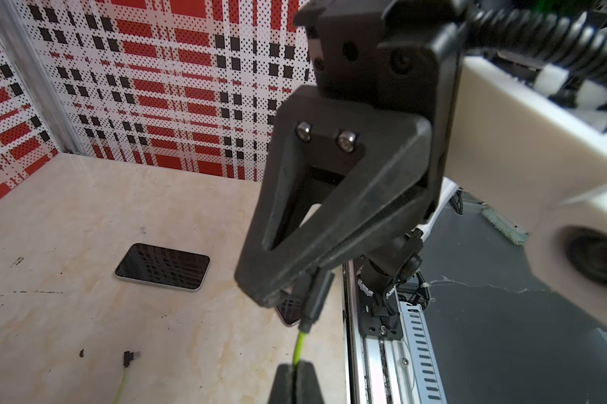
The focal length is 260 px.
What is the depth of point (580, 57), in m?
0.07
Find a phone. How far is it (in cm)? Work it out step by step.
Pixel: (163, 266)
Edge pixels: (122, 259), (205, 274)
Size in the image = √((205 - 122)² + (274 - 259)²) = 84 px
Physical size ≈ 14.9 cm
Depth = focal length · physical size / size in the image = 260 · 14.9 / 84 = 46.1 cm
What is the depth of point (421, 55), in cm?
7.7
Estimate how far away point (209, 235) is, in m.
0.53
